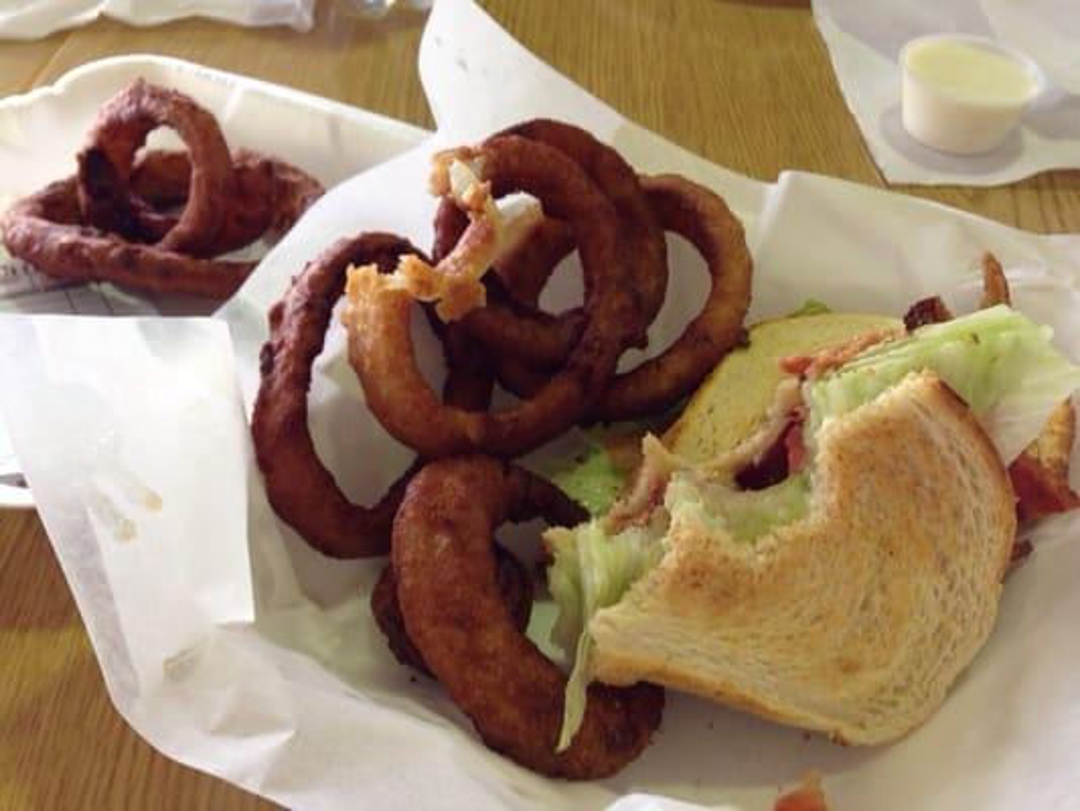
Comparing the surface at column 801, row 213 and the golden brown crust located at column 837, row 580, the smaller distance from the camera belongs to the golden brown crust located at column 837, row 580.
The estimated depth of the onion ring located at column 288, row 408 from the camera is 0.507m.
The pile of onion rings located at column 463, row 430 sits 0.520m from the camera.
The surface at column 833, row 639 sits 0.468m from the camera.
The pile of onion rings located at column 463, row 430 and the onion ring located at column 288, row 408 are 0.051m apart.
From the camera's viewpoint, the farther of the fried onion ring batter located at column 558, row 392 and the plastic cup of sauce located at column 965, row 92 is the plastic cup of sauce.
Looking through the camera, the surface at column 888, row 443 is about 0.459m away.
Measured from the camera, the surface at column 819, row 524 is 0.457m away.
